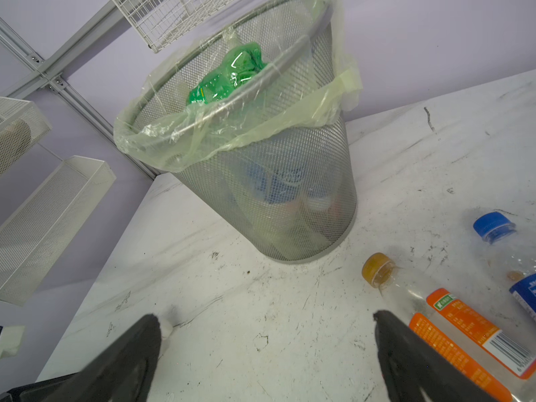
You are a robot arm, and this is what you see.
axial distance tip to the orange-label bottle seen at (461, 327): 6.7 cm.
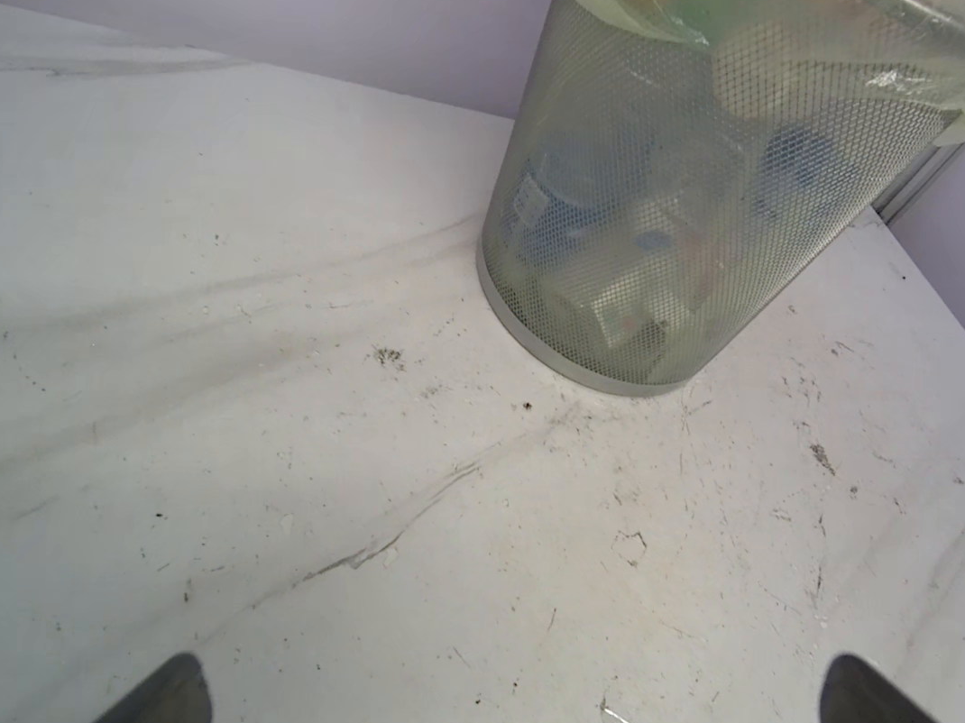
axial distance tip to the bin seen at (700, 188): 26.7 cm.
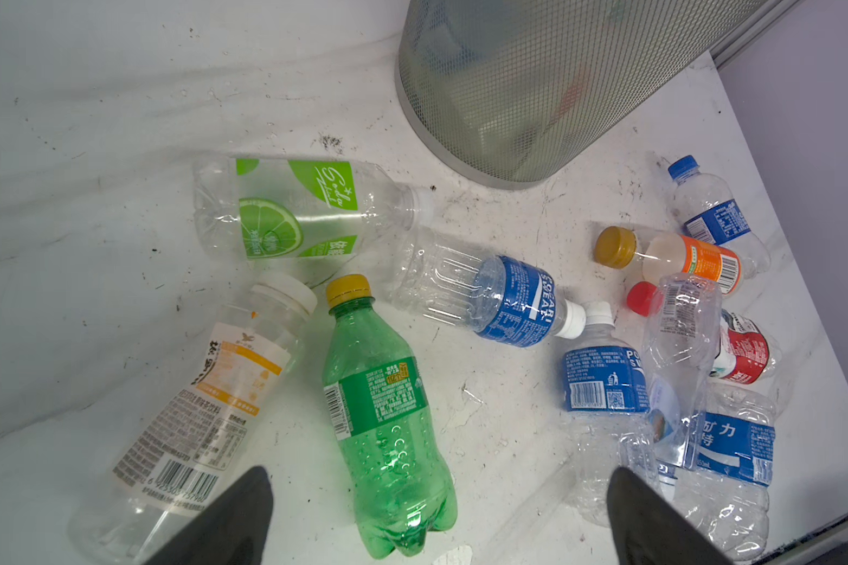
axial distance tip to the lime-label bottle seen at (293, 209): 16.6 cm.
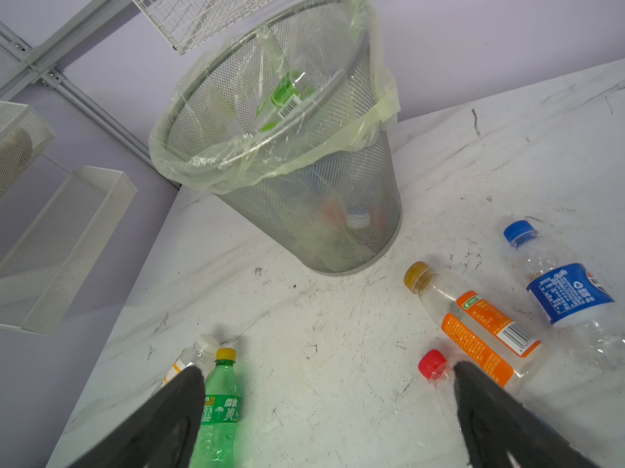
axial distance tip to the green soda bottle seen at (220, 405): 16.1 cm.
